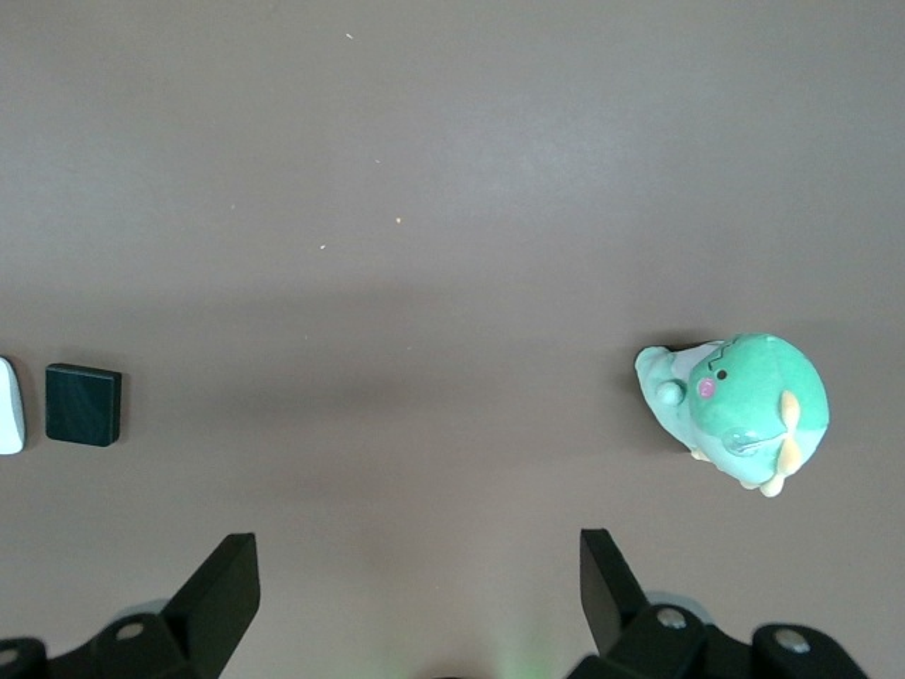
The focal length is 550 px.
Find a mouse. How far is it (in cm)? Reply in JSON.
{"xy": [10, 406], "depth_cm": 59.3}
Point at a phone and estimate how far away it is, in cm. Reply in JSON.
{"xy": [82, 403], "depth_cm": 59.1}
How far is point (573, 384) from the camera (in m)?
0.596
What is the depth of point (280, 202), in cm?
55.6
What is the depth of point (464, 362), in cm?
59.2
